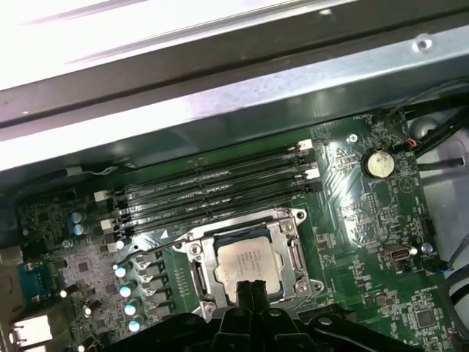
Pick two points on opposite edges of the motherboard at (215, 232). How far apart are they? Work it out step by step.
Real span ≈ 30.9 cm
Edge pixels: (23, 233), (434, 232)
Span in the image = √((434 - 23)² + (233 - 232)²) = 411 px
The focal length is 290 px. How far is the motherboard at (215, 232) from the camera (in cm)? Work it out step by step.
Distance from the camera = focal length · real span / span in the image = 290 · 30.9 / 411 = 21.8 cm
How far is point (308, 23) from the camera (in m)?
0.07
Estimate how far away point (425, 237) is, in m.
0.22
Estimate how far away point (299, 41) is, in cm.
6.8
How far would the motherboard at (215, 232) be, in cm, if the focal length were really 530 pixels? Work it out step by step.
Distance from the camera = focal length · real span / span in the image = 530 · 30.9 / 411 = 39.8 cm
